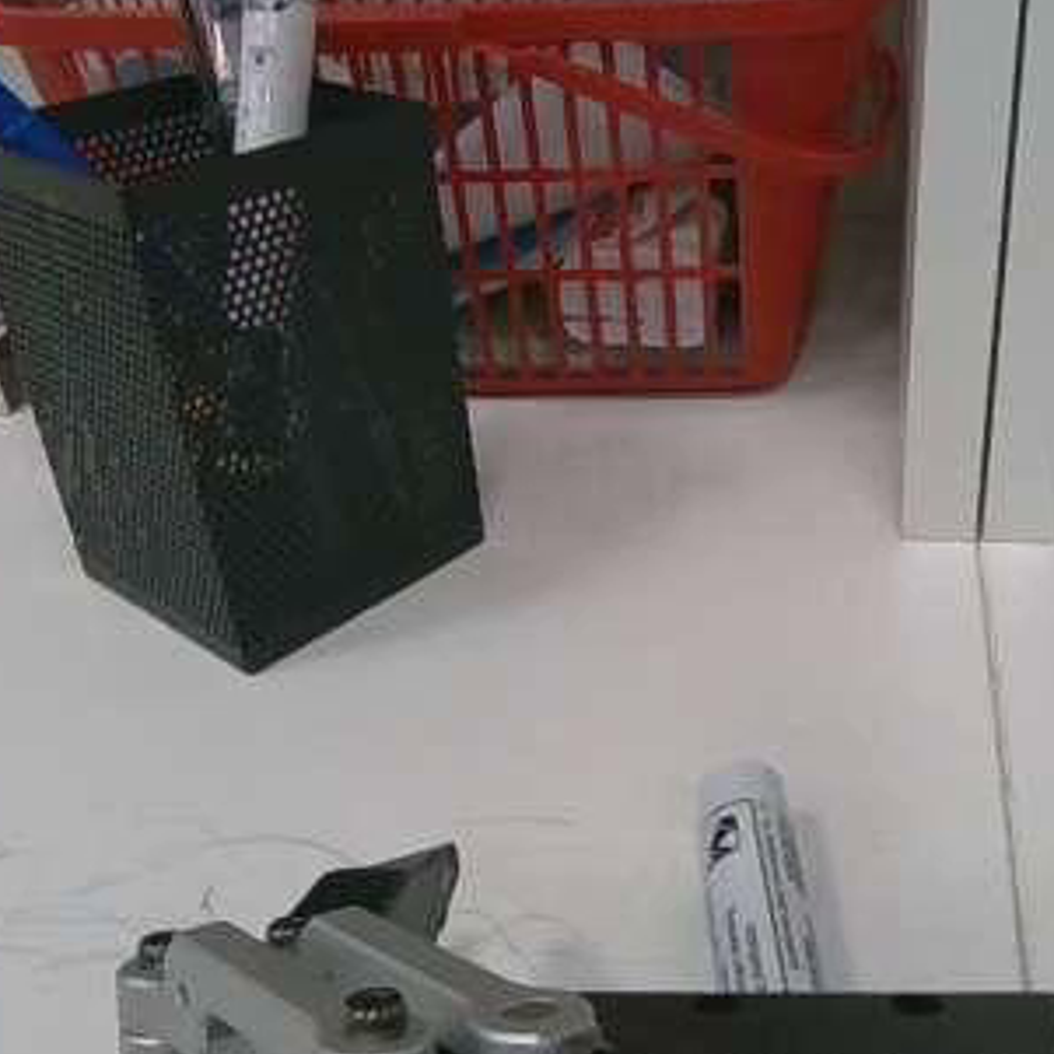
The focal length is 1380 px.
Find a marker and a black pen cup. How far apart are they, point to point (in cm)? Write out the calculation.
Marker: at (751, 898), depth ≈ 22.3 cm
Black pen cup: at (260, 379), depth ≈ 28.3 cm
Difference across the image ≈ 13.6 cm
Depth difference = 28.3 − 22.3 = 6.0 cm
Total distance = √(difference across the image² + depth difference²) = √(13.6² + 6.0²) = 14.9 cm
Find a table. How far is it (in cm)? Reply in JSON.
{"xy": [36, 831], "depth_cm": 26.3}
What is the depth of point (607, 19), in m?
0.33
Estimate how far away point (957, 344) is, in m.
0.31
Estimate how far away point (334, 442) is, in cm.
30.2
